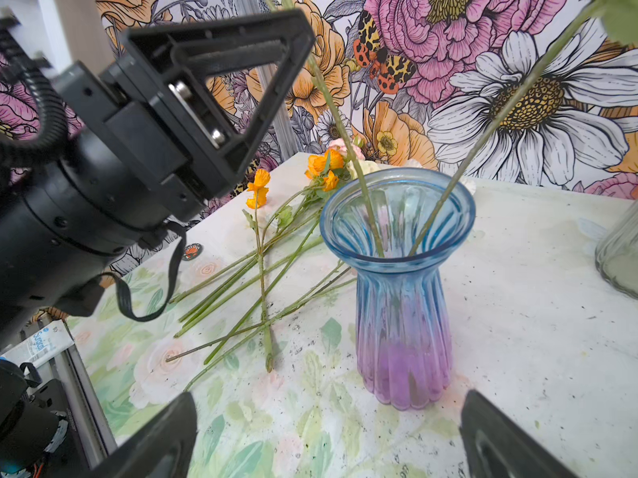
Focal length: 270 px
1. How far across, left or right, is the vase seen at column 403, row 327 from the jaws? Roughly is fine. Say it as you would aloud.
right six centimetres
